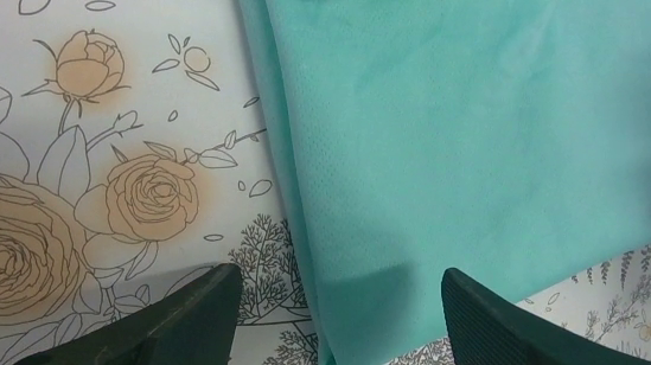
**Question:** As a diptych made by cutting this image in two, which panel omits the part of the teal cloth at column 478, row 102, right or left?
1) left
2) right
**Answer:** 1

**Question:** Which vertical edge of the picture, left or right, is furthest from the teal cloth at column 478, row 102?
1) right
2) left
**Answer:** 2

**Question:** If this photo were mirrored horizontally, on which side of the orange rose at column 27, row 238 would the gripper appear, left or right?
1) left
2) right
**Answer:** 1

